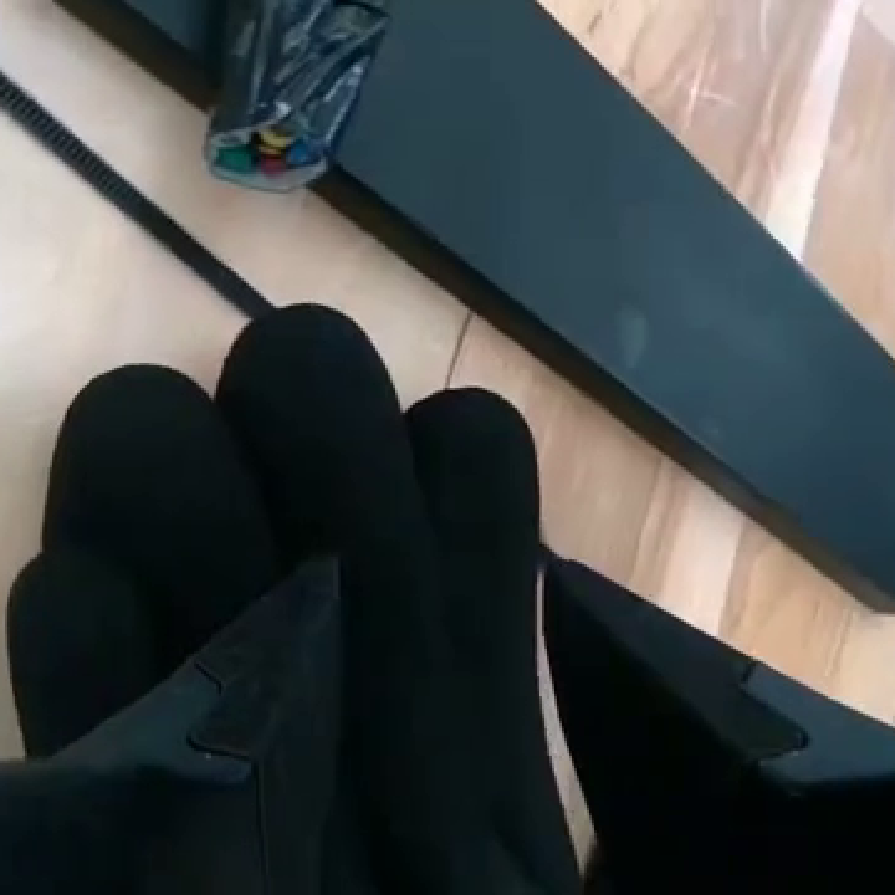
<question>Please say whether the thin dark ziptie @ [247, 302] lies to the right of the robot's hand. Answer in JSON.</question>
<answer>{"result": false}</answer>
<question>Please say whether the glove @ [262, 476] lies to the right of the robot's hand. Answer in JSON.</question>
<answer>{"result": false}</answer>
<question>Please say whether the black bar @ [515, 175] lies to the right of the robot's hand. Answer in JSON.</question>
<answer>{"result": true}</answer>
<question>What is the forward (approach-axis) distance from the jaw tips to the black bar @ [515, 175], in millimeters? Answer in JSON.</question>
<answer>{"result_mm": 50}</answer>
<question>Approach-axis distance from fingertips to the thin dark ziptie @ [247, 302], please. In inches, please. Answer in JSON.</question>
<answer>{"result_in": 0.8}</answer>
